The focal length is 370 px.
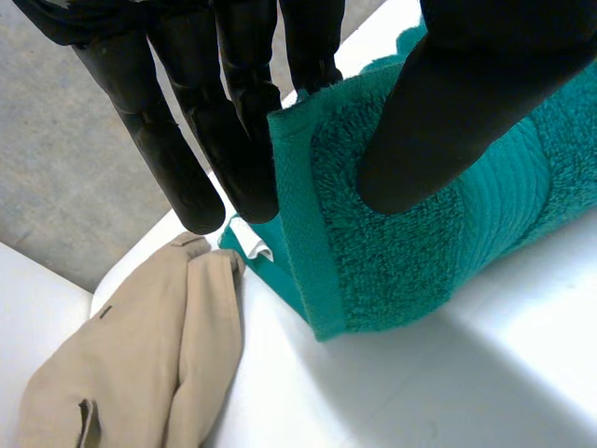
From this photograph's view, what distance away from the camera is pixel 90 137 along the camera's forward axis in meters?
0.574

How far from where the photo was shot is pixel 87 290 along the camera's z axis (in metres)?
0.658

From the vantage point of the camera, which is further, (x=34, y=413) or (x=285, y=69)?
(x=285, y=69)

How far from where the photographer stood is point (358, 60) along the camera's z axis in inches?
22.18

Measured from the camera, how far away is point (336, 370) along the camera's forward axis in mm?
237

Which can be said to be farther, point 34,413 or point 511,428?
point 34,413

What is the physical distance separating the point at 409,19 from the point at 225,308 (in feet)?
1.639

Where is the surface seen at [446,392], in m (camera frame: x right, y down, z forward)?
(0.077, 0.087, 0.191)

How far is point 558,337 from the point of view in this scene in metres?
0.176

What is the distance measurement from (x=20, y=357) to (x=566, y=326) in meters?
0.548

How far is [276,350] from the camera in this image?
0.917 ft

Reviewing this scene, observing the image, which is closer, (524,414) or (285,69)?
(524,414)

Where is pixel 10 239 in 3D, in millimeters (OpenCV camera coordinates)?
(-463, 20, 582)

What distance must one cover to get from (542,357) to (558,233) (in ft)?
0.241

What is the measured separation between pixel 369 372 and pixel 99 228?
1.868 feet

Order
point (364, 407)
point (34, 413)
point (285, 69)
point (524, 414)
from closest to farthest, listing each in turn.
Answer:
point (524, 414), point (364, 407), point (34, 413), point (285, 69)

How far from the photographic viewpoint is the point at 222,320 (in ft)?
0.990

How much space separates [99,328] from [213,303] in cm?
12.5

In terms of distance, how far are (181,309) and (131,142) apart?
0.395 m

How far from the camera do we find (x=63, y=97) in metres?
0.540

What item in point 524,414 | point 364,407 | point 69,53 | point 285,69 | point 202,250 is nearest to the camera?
point 524,414

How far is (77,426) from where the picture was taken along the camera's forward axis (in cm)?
26.6

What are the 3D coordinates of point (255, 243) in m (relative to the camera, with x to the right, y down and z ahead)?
(-0.043, 0.016, 0.360)
